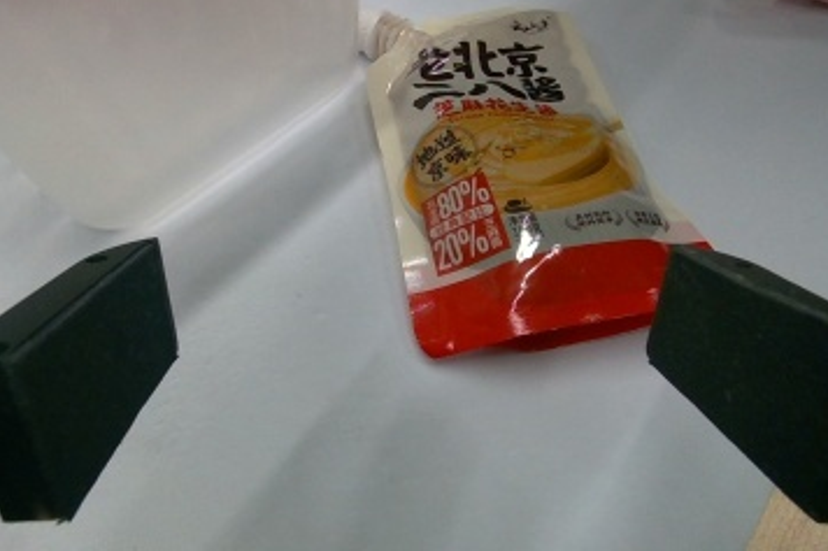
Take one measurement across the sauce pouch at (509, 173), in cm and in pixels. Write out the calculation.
Physical span ≈ 8.6 cm
Edge pixels: (390, 196), (632, 150)
Span in pixels = √((632 - 390)² + (196 - 150)²) = 246 px
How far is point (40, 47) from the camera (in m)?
0.119
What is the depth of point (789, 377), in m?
0.065
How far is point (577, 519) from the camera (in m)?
0.124
